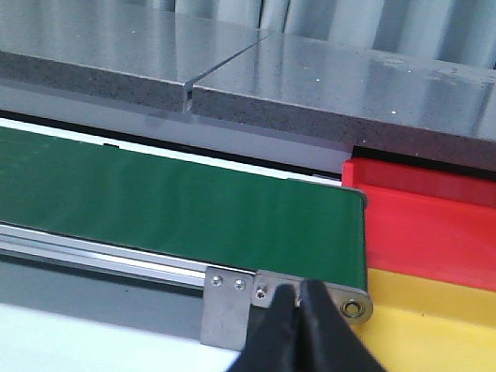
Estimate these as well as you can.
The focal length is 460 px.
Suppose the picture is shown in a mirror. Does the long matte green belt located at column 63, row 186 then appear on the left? No
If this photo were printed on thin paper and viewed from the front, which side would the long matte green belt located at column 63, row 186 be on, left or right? Left
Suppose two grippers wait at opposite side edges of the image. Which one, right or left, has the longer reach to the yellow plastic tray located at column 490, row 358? Left
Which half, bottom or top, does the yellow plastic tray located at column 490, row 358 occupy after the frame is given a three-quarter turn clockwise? Top
